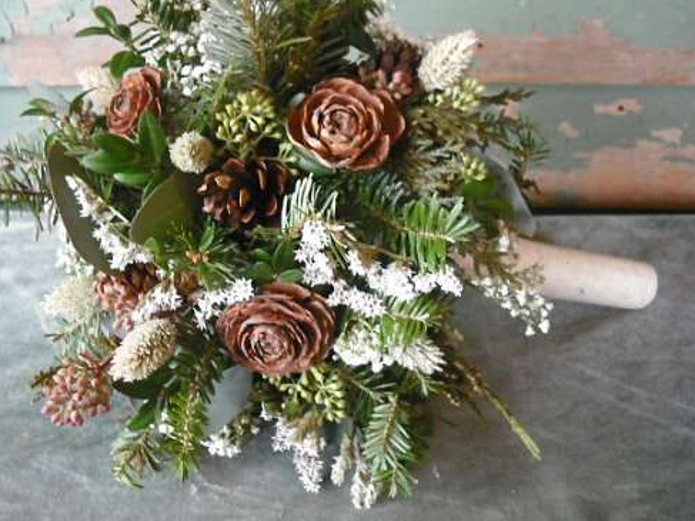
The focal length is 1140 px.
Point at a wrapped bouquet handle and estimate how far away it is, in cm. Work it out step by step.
Position in the image: (585, 274)
Edge pixels: (455, 256), (655, 290)
Size in pixels = sqrt((655 - 455)^2 + (290 - 256)^2) = 203 px
Physical size: about 11.5 cm
Depth = focal length * physical size / size in pixels = 1140 * 11.5 / 203 = 64.6 cm
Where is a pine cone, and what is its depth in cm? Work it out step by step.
Position in the image: (244, 191)
Edge pixels: (204, 201), (287, 181)
Size in pixels = sqrt((287 - 204)^2 + (201 - 181)^2) = 85 px
Physical size: about 3.7 cm
Depth = focal length * physical size / size in pixels = 1140 * 3.7 / 85 = 49.6 cm
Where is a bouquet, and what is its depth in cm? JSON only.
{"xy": [273, 223], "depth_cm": 50.5}
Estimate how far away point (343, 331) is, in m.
0.513
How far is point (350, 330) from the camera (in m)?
0.514
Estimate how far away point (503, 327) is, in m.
0.656
